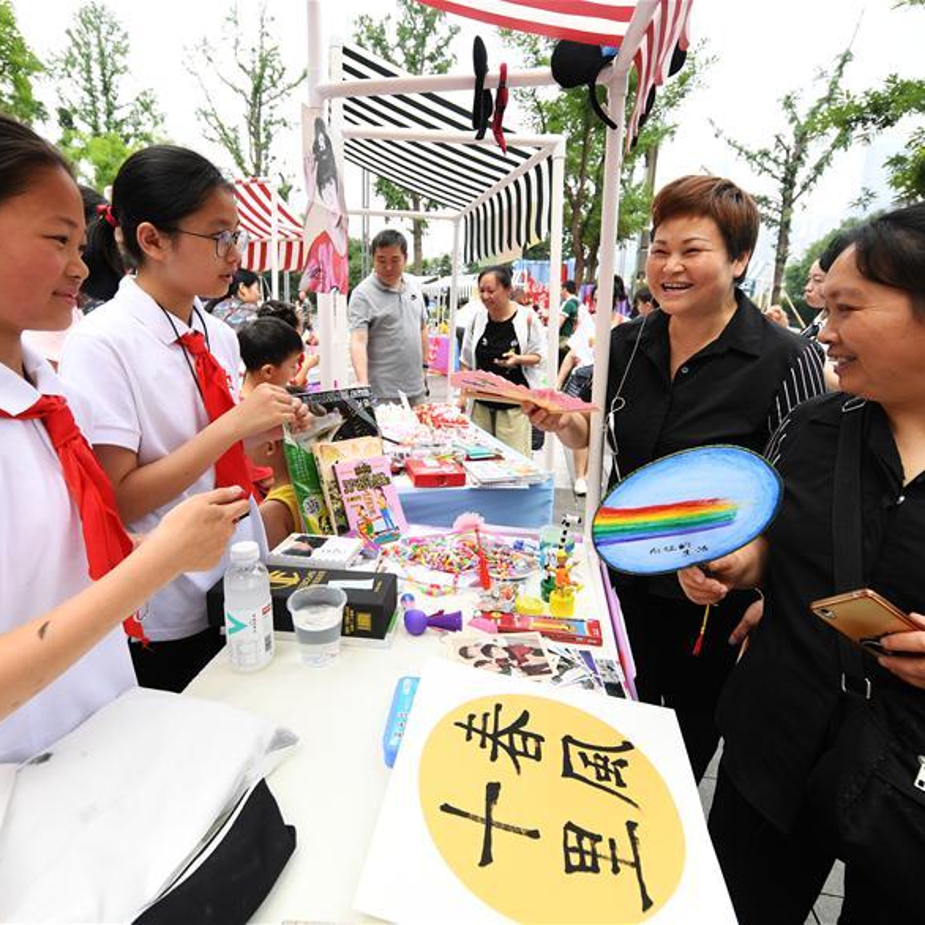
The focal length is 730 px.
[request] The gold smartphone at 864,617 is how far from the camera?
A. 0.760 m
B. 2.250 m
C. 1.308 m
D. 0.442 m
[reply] A
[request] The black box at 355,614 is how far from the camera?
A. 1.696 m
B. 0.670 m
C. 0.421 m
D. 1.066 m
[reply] D
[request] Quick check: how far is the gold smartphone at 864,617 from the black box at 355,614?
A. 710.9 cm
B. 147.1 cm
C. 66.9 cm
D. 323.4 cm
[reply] C
